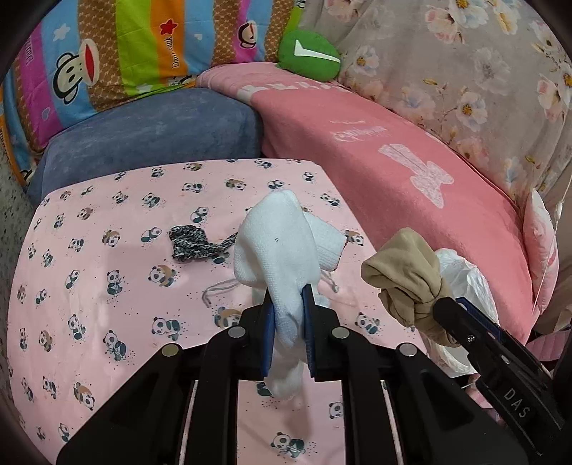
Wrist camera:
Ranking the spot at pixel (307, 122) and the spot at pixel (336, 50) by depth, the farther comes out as the spot at pixel (336, 50).
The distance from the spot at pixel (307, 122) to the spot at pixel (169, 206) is 0.406 m.
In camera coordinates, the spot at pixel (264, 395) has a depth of 0.179 m.
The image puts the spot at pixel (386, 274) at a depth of 0.146 m.
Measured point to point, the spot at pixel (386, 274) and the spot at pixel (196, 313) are 0.196 m apart.
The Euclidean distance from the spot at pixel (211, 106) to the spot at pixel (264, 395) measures 0.746 m.
